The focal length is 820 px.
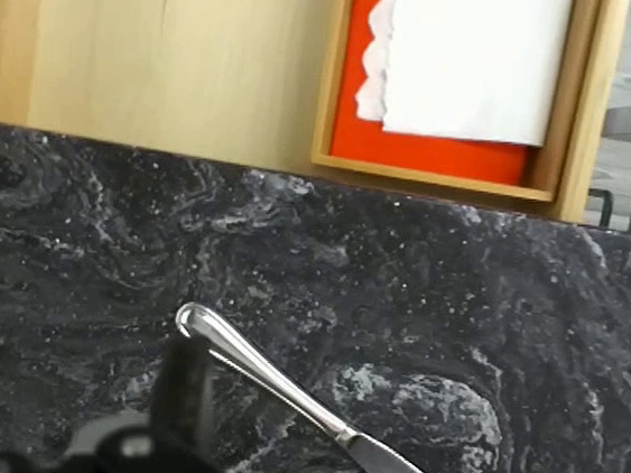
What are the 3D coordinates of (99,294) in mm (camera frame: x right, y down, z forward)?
(-115, 31, 432)

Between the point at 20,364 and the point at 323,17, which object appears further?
the point at 323,17

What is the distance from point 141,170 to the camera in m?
0.425

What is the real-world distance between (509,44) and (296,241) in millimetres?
217

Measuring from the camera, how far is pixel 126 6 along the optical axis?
567 millimetres

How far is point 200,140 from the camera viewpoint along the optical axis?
577mm

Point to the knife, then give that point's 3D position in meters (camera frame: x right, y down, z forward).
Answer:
(349, 435), at (0.017, 0.105, 0.429)

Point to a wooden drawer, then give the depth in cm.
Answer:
(164,27), 56.8 cm

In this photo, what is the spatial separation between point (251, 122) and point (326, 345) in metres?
0.204

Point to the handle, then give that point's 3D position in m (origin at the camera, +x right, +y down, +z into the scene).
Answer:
(270, 376), at (-0.024, 0.073, 0.427)

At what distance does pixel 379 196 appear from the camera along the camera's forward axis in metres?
0.425

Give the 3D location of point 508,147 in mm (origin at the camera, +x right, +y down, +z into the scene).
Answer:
(126, -58, 550)

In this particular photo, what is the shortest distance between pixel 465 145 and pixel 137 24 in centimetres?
23.8

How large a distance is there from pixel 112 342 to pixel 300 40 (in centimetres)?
25.3

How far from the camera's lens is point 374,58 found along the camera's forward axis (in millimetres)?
554

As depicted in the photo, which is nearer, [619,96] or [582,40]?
[582,40]

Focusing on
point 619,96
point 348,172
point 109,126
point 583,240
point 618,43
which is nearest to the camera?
point 583,240

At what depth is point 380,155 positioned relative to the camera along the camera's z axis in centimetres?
56.1

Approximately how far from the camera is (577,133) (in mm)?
499

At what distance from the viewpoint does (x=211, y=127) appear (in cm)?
57.6
